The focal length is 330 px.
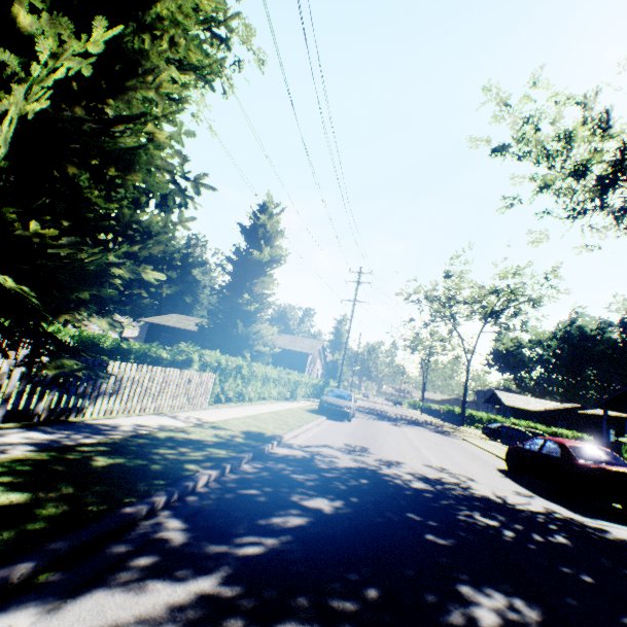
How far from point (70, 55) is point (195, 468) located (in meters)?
6.12

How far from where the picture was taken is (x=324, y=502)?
515cm

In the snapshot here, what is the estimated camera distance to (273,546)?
355 centimetres

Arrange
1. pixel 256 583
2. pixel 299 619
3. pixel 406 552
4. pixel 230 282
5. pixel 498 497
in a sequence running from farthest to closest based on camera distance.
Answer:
pixel 230 282 → pixel 498 497 → pixel 406 552 → pixel 256 583 → pixel 299 619

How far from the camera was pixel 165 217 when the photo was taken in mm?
5574

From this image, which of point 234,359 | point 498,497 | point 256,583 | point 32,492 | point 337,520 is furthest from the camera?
point 234,359

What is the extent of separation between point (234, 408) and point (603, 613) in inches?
451

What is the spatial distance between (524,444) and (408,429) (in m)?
9.89

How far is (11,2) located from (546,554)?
36.4ft

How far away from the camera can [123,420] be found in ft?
23.7

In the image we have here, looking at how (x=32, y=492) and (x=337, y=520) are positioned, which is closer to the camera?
(x=32, y=492)

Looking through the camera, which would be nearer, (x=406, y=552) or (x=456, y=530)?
(x=406, y=552)

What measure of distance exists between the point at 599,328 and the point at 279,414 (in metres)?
96.7

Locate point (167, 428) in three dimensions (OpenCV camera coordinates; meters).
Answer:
(-3.28, 2.58, 7.33)

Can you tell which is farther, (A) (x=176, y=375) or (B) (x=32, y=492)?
(A) (x=176, y=375)

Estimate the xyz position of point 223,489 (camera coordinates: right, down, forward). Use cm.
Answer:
(-133, 260, 484)

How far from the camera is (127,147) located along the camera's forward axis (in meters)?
4.57

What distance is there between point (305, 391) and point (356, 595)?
28.1m

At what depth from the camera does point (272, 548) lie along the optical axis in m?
3.50

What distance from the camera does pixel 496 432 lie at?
93.6 feet

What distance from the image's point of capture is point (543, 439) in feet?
36.8

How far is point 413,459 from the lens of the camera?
1055 cm

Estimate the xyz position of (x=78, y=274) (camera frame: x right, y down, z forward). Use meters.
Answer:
(-2.99, -0.50, 4.17)
